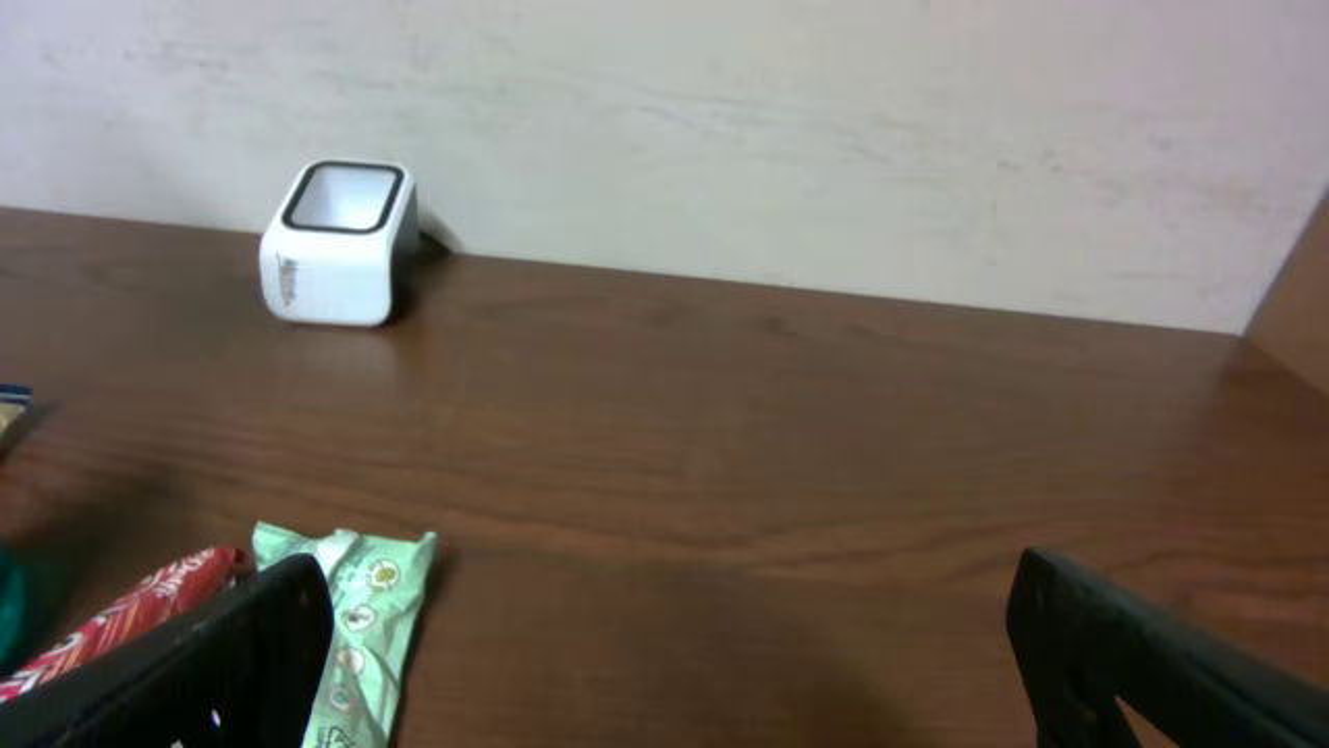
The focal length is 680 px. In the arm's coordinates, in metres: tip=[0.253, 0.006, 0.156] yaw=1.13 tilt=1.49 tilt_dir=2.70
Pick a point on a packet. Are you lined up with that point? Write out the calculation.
Packet: pixel (376, 568)
Going straight down, the gripper lands: below the picture
Gap right in the picture ≈ -0.102 m
Gap up in the picture ≈ 0.123 m
Picture right, in the arm's axes = (cos(yaw), sin(yaw)) = (cos(1.13), sin(1.13)) = (0.427, 0.904)
Picture up, in the arm's axes = (-sin(yaw), cos(yaw)) = (-0.904, 0.427)
Move = gap right × picture right + gap up × picture up = -0.102 × (0.427, 0.904) + 0.123 × (-0.904, 0.427) = (-0.155, -0.040) m
New position = tip + move = (0.253, 0.006) + (-0.155, -0.040) = (0.098, -0.034) m
Distance to move = √((-0.155)² + (-0.040)²) = 0.160 m
Lined up (within 0.02 m)? 0.160 ≥ 0.02, so no
